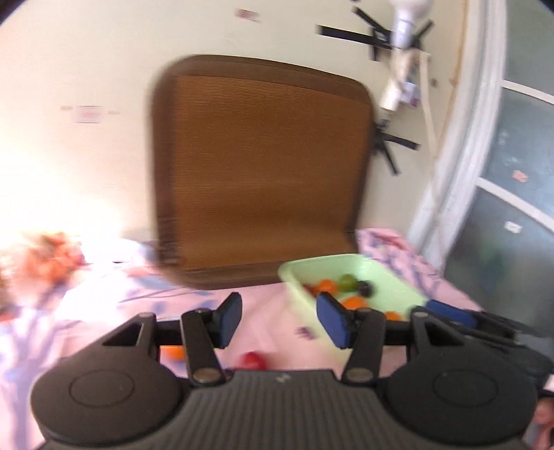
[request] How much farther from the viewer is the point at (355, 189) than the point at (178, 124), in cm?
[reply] 17.2
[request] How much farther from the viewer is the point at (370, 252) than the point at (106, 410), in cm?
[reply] 47.7
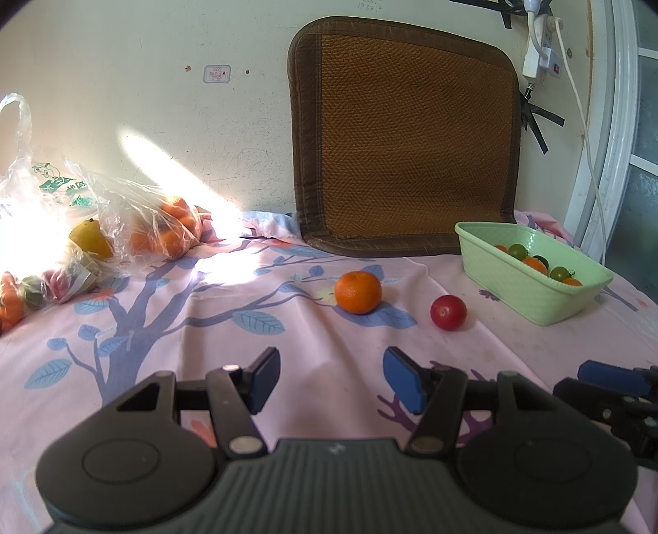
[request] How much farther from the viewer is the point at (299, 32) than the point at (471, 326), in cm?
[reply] 4.2
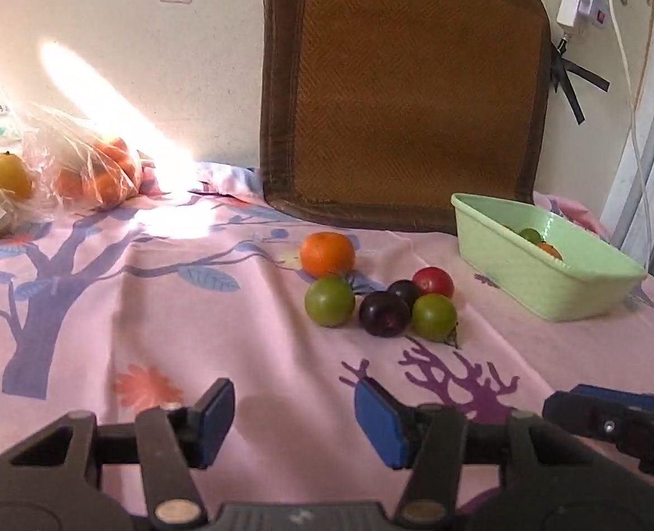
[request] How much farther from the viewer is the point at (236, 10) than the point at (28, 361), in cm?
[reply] 20.7
